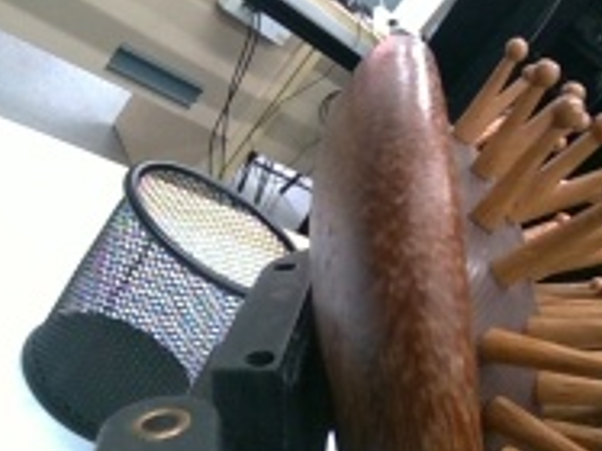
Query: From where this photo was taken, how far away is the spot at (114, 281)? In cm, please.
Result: 28.4 centimeters
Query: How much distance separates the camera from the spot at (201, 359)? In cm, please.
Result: 29.2 centimeters
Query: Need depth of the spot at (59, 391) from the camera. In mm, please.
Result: 300 millimeters
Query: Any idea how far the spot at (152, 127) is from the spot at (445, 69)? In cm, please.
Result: 86.2 centimeters
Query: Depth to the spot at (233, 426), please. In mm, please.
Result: 79 millimeters
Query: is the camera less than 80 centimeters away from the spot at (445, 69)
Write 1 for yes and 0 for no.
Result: 0
